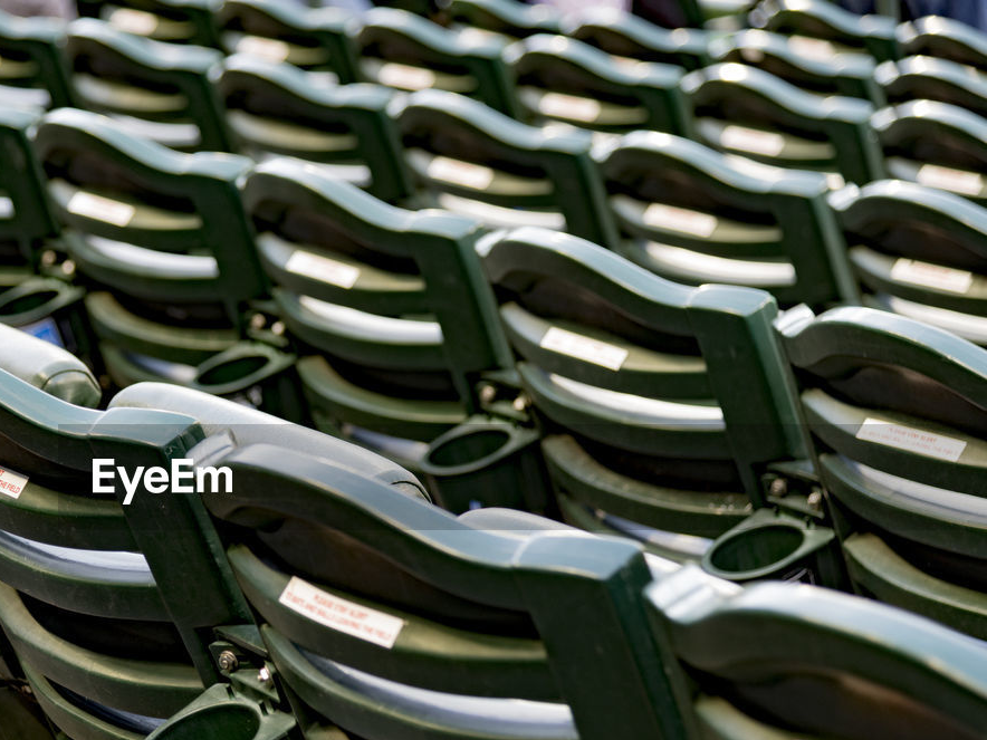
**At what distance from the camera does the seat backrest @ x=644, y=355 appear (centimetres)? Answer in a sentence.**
In this image, the depth of the seat backrest @ x=644, y=355 is roughly 254.8 cm.

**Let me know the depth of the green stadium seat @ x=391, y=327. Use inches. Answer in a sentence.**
The range from the camera to the green stadium seat @ x=391, y=327 is 112.5 in.

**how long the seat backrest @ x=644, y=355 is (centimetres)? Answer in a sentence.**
The length of the seat backrest @ x=644, y=355 is about 36.3 cm.

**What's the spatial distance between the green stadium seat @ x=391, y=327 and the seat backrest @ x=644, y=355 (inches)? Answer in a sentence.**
Taking depth into account, the green stadium seat @ x=391, y=327 and the seat backrest @ x=644, y=355 are 15.3 in apart.

